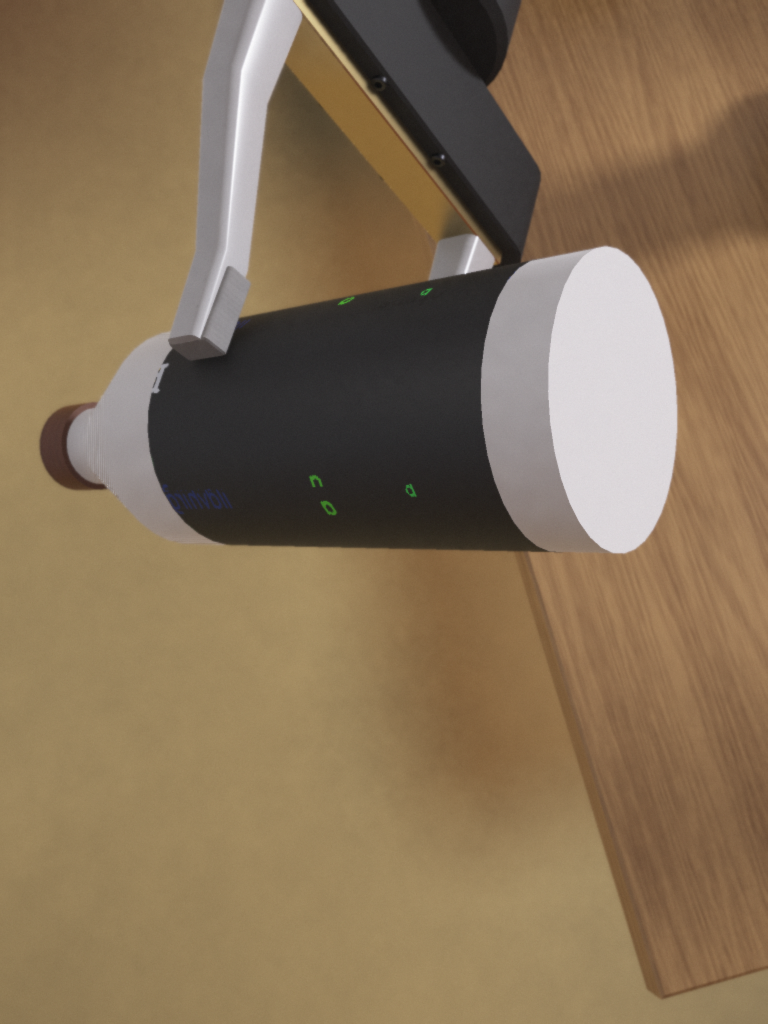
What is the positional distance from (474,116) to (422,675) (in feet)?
3.73

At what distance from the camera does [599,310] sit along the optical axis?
195 mm

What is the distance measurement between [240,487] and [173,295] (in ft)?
4.67

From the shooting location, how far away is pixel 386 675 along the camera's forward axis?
4.561 ft

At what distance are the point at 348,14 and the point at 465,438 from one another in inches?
5.90

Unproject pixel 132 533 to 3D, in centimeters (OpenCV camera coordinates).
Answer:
(-39.1, 3.3, 145.4)

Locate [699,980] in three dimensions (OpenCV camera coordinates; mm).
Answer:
(154, 229, 458)

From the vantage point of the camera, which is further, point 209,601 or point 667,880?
point 209,601

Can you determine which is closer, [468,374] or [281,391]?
[468,374]

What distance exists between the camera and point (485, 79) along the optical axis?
323 mm

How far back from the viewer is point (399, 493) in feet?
0.68

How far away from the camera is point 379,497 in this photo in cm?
21.1

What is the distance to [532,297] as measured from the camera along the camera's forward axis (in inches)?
7.33

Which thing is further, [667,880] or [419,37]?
[667,880]

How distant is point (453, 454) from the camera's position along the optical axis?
193mm

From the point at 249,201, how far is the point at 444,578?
1.21m

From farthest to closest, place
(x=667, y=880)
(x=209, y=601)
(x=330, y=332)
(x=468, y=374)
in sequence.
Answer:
(x=209, y=601), (x=667, y=880), (x=330, y=332), (x=468, y=374)

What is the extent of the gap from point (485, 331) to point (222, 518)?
96 millimetres

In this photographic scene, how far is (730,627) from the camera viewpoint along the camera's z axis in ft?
1.67

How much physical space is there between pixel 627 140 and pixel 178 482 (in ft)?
1.55

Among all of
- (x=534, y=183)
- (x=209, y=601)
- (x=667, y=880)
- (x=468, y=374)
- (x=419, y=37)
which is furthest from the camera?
(x=209, y=601)

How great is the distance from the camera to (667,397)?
22.4cm

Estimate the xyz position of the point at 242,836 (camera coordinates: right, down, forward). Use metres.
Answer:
(-0.200, 0.459, 1.323)
